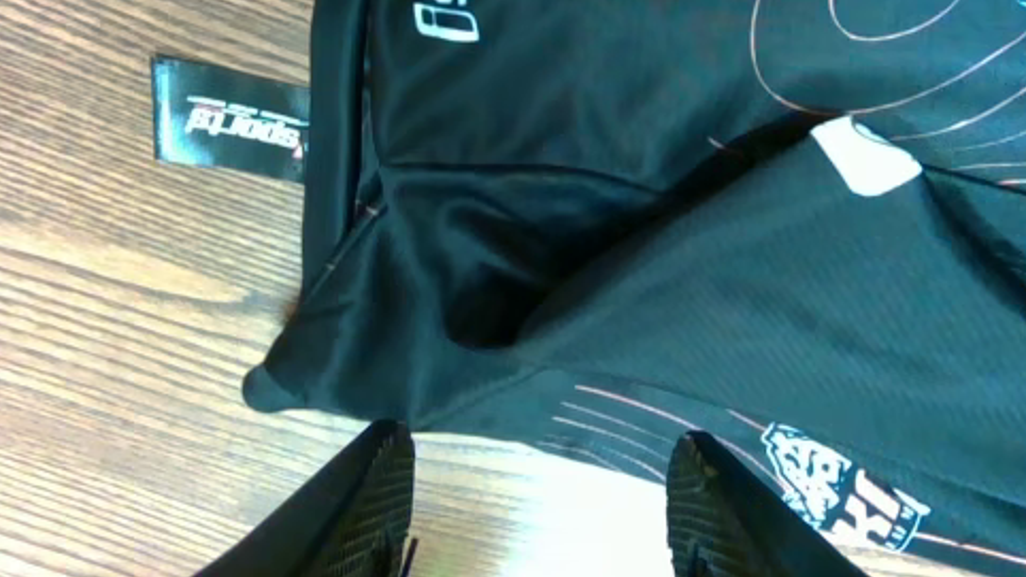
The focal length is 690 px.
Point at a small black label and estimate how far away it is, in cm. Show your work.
Location: (233, 116)
Edge pixels: (155, 108), (307, 131)
Size in the image = sqrt((307 - 155)**2 + (131 - 108)**2) = 154 px
Physical size ~ 4.4 cm
Depth = focal length * physical size / size in the image = 690 * 4.4 / 154 = 19.7 cm
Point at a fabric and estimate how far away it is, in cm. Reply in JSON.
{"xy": [767, 160], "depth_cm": 16.6}
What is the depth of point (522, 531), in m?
0.259
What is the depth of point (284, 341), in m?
0.220
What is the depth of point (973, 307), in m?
0.172
